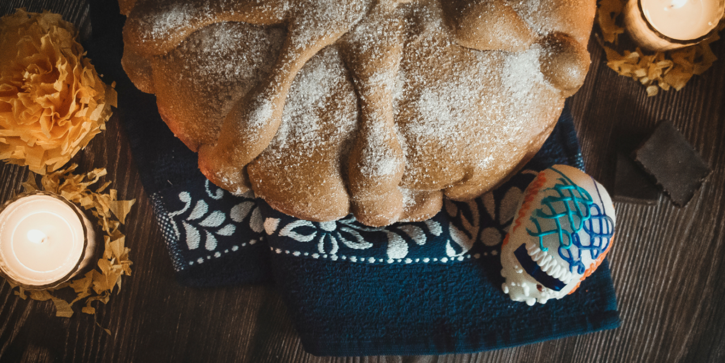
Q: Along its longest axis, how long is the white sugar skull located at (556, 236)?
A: Roughly 6.3 centimeters.
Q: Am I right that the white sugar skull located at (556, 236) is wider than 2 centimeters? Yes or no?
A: Yes.
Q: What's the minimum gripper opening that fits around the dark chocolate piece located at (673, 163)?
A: Around 2.5 centimeters, I'd say.
